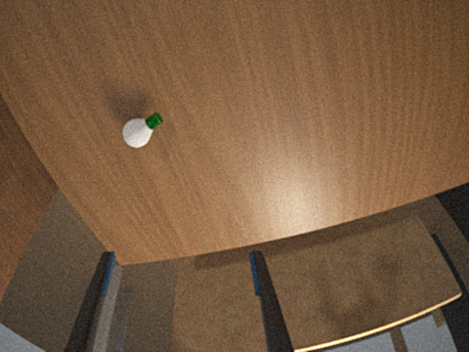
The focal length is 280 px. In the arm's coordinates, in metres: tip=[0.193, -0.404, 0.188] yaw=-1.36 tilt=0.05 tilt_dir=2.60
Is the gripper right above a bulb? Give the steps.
Bulb: pixel (141, 129)
Going straight down, the gripper lands at: (196, 100)
Error right in the image ≈ -0.056 m
Error up in the image ≈ -0.021 m
Image right, in the arm's axes = (cos(yaw), sin(yaw)) = (cos(-1.36), sin(-1.36)) = (0.209, -0.978)
Image up, in the arm's axes = (-sin(yaw), cos(yaw)) = (0.978, 0.209)
Move = error right * image right + error up * image up = -0.056 * (0.209, -0.978) + (-0.021) * (0.978, 0.209) = (-0.032, 0.050) m
Target = tip + move = (0.193, -0.404) + (-0.032, 0.050) = (0.161, -0.354) m
Distance to move = sqrt((-0.032)^2 + 0.050^2) = 0.059 m
Lined up (within 0.02 m)? 0.059 >= 0.02, so no
